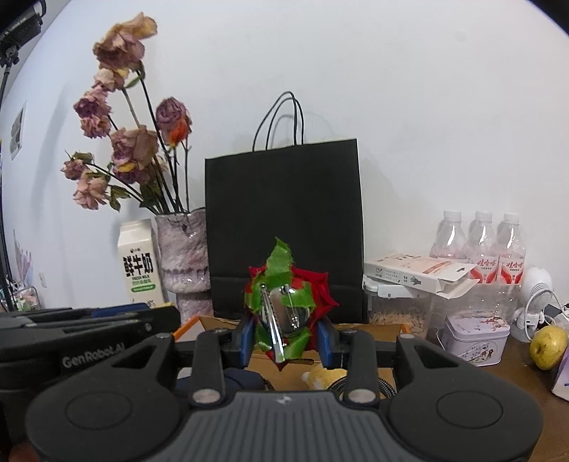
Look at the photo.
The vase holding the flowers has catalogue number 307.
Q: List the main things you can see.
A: I can see a black bag, a vase of flowers, a white carton, an open cardboard box, clear bottles, some white boxes, a yellow object and a red and green object in a dark gripper.
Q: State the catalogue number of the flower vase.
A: It is 307.
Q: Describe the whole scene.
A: A dark gripper is holding a red and green object above an open cardboard box on a wooden surface. Behind it are a large black bag with handles, a vase of faded flowers, some cartons and several clear bottles, all against a pale wall.
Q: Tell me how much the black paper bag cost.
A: I can't tell the black bag's price from a photo.
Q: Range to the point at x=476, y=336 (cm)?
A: Approx. 29.6cm
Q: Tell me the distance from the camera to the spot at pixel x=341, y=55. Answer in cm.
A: Approx. 38.3cm
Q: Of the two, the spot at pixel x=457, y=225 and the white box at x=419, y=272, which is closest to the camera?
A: The white box at x=419, y=272
